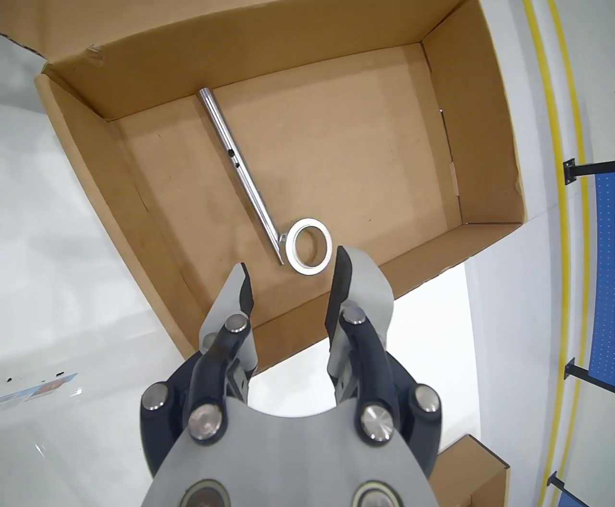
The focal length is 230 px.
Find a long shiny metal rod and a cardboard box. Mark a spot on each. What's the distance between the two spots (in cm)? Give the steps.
Long shiny metal rod: at (205, 95), depth ≈ 17.4 cm
Cardboard box: at (468, 476), depth ≈ 30.0 cm
Offset in the image plane ≈ 53.2 cm
Depth offset = 30.0 - 17.4 = 12.6 cm
Distance = sqrt(offset in the image plane^2 + depth offset^2) = sqrt(53.2^2 + 12.6^2) = 54.7 cm
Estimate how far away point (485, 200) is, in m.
0.235
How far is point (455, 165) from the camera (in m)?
0.250
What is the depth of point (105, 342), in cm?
19.2
